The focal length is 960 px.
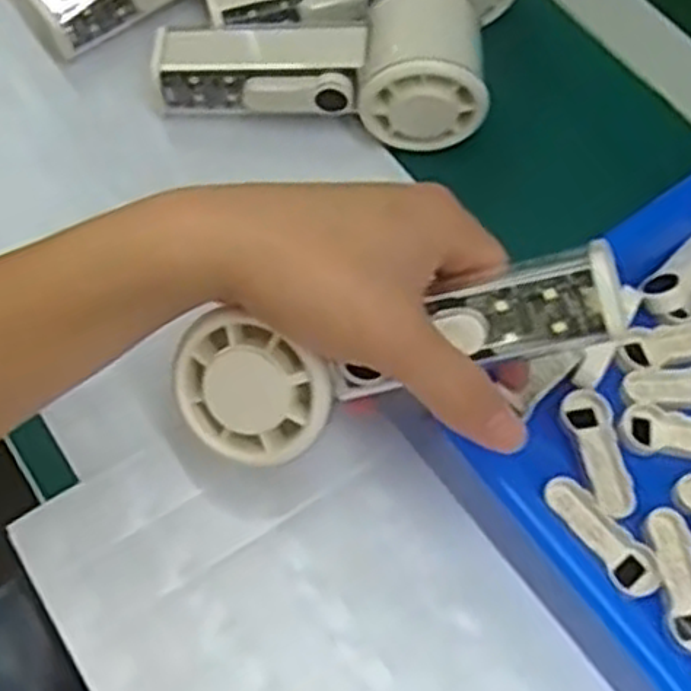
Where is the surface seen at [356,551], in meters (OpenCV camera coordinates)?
(0.004, 0.078, 0.366)

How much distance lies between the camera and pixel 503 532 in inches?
14.34

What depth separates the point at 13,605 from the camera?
62.8 centimetres

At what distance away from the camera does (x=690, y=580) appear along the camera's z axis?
14.05 inches

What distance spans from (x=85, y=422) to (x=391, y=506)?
125 mm

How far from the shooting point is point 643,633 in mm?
351

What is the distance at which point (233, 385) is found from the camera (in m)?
0.33

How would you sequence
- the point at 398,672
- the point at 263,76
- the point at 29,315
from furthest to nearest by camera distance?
the point at 263,76 > the point at 398,672 > the point at 29,315

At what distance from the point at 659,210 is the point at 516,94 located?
0.19m

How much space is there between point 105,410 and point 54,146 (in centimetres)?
15.0

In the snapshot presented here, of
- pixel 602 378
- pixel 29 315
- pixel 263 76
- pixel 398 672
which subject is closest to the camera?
pixel 29 315

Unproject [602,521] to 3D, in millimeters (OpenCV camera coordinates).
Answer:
(95, 65, 361)

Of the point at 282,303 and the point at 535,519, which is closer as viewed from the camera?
the point at 282,303

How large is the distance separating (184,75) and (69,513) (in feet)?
0.66

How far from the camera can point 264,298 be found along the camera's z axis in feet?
0.96

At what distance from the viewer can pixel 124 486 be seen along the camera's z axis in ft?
1.22

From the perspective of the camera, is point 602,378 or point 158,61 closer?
point 602,378

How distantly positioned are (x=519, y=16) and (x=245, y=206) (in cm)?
30.8

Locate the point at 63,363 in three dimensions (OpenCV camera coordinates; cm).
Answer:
(-9.0, 0.6, 30.4)

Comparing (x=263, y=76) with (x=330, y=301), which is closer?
(x=330, y=301)

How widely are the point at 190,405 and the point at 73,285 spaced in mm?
70

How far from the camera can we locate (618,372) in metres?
0.39

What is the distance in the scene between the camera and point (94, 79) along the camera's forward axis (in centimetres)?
45.3
